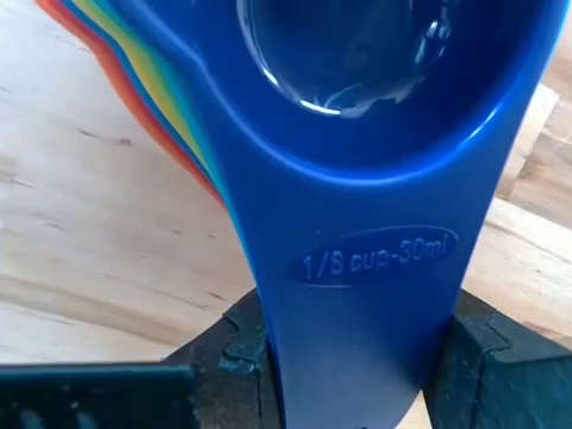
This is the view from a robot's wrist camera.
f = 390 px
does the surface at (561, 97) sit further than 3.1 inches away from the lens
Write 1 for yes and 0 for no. 1
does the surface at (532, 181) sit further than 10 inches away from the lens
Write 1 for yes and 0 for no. 0
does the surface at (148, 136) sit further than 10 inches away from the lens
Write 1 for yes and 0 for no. 0
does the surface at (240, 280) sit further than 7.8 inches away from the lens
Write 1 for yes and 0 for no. 0
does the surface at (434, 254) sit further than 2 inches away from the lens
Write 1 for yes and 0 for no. 1
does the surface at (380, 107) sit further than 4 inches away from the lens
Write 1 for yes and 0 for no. 0
